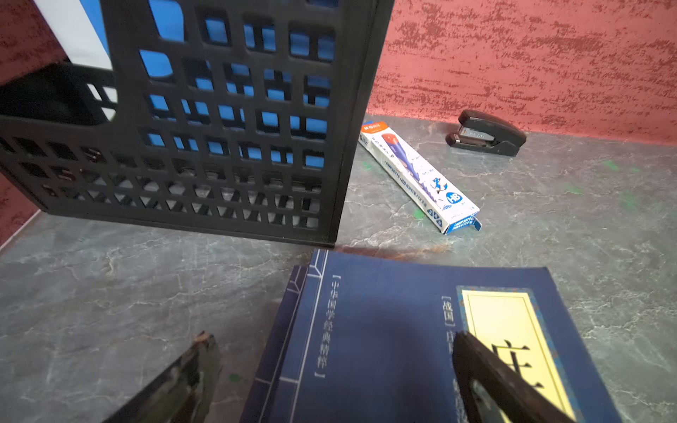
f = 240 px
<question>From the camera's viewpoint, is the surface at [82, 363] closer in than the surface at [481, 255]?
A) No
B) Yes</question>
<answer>B</answer>
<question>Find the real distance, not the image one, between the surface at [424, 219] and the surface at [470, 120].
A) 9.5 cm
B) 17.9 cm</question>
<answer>B</answer>
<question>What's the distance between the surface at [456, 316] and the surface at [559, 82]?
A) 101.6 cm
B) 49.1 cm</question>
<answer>B</answer>
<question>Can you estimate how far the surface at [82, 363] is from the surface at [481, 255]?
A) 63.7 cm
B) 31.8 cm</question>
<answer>B</answer>
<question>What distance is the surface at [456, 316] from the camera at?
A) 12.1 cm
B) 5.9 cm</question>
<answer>A</answer>
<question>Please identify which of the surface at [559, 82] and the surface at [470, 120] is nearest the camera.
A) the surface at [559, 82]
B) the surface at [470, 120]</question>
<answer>B</answer>
